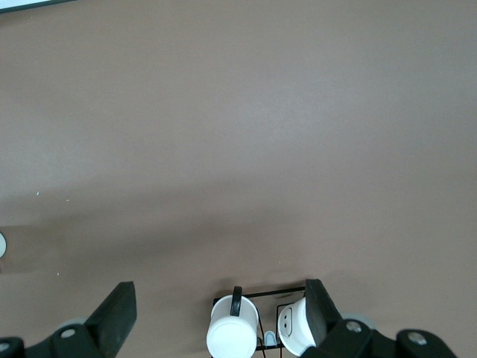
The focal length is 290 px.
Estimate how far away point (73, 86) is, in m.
0.588
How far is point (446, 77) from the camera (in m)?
0.567
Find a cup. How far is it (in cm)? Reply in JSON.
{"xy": [234, 317], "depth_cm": 49.7}
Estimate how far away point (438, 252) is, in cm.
61.4
